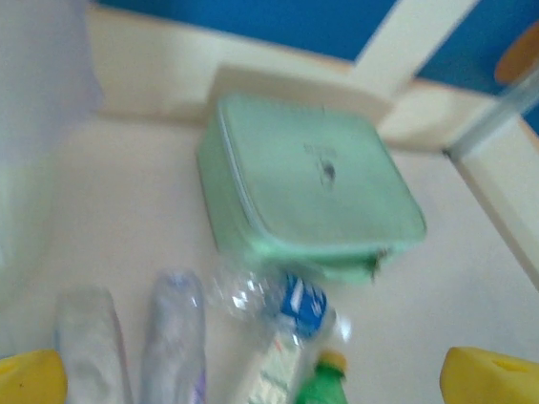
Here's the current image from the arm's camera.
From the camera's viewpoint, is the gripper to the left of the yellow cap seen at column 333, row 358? yes
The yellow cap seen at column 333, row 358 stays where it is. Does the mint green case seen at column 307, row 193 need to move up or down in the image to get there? down
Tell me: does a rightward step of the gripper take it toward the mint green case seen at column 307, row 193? yes
